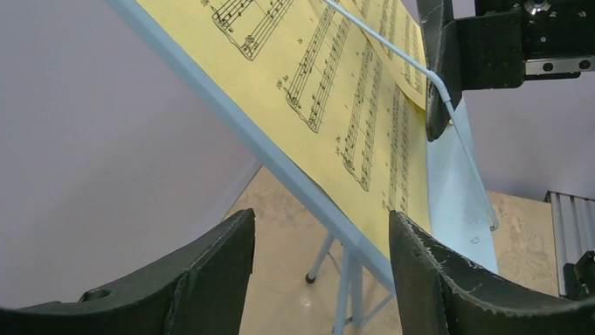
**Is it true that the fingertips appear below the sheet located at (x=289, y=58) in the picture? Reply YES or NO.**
YES

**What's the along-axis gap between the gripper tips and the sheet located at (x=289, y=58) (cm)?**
roughly 7.5 centimetres

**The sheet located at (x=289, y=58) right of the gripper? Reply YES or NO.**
NO

